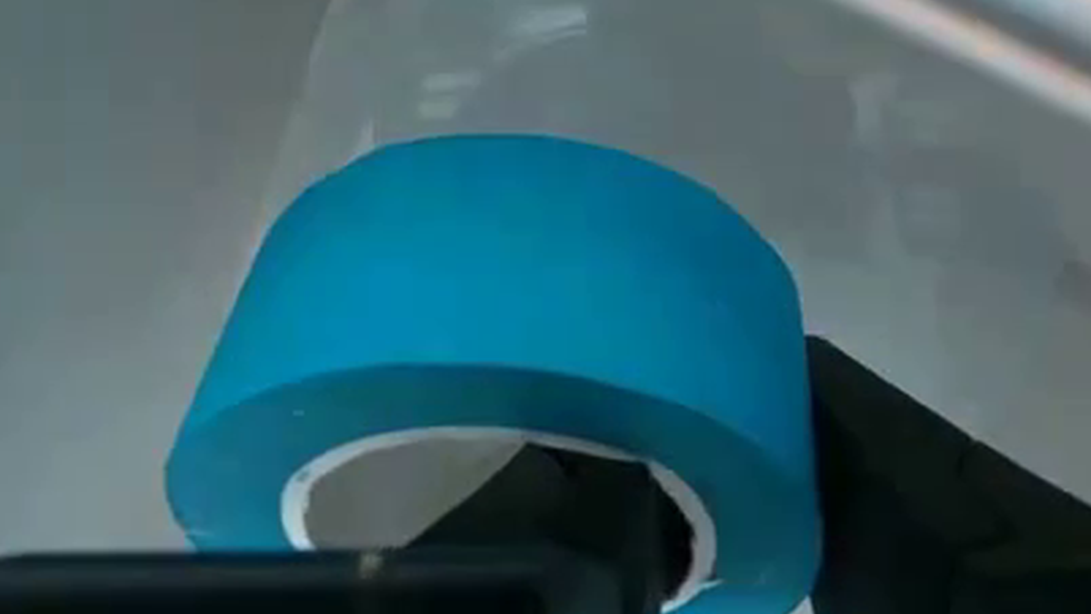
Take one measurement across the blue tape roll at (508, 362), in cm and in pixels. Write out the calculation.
Actual size ≈ 5.3 cm
Edge pixels: (235, 306), (809, 442)
Apparent size = √((809 − 235)² + (442 − 306)²) = 590 px
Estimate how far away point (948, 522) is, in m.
0.062
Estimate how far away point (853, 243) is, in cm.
13.6
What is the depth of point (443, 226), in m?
0.074
